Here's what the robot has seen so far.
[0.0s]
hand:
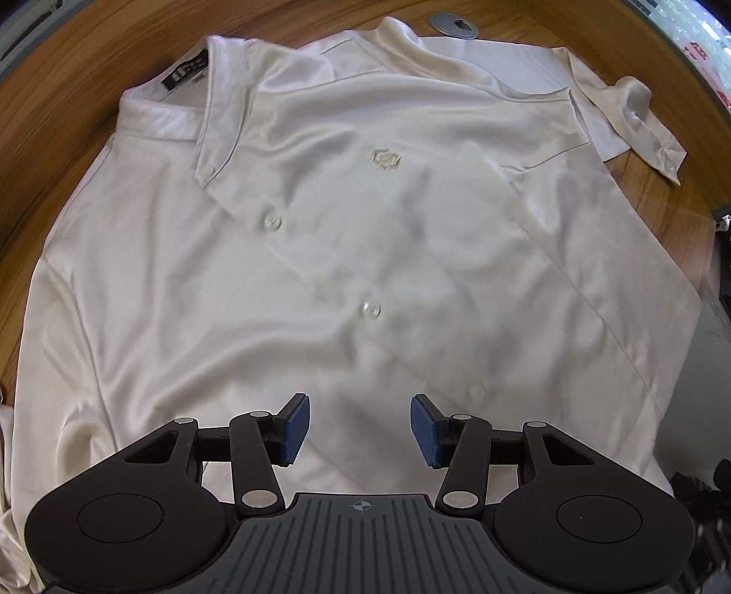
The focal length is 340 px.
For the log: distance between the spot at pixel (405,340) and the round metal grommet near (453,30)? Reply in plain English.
approx 30.9 cm
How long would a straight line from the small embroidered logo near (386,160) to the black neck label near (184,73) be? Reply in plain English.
I'd say 19.1 cm.
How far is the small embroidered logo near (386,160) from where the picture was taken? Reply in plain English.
It's about 20.9 cm away.
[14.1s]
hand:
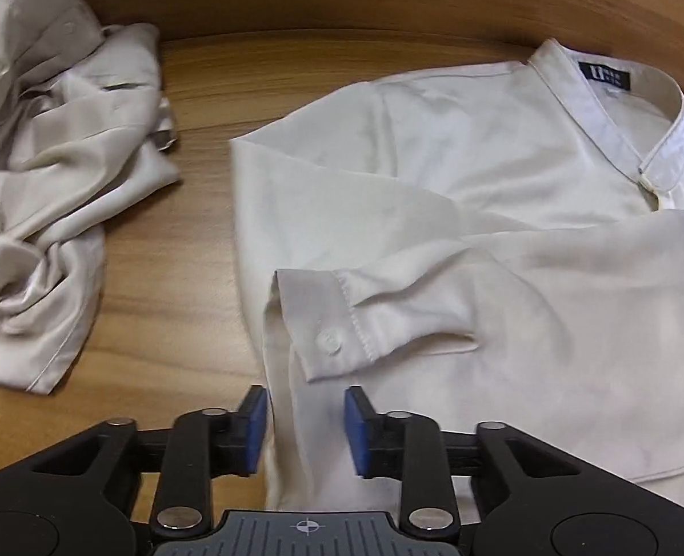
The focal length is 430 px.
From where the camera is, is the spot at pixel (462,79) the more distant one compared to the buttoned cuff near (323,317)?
Yes
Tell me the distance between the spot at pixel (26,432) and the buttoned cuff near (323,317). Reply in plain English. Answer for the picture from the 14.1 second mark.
Around 17.1 cm, point to point.
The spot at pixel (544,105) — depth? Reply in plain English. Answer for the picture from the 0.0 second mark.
It's 22.2 cm away.
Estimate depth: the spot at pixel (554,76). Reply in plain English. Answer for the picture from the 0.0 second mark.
Approximately 25.2 cm.
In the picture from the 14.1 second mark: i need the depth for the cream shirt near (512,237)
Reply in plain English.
I'd estimate 20.8 cm.
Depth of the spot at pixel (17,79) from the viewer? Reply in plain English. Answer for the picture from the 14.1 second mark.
It's about 22.0 cm away.
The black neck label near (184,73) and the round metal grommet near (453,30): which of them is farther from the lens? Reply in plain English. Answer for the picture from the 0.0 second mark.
The round metal grommet is more distant.
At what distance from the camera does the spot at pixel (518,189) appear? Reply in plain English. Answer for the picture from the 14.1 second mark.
I'd say 22.1 cm.
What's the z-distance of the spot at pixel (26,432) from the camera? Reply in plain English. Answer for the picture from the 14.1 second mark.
The depth is 16.8 cm.
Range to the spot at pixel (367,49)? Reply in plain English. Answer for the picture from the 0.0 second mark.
Around 22.5 cm.
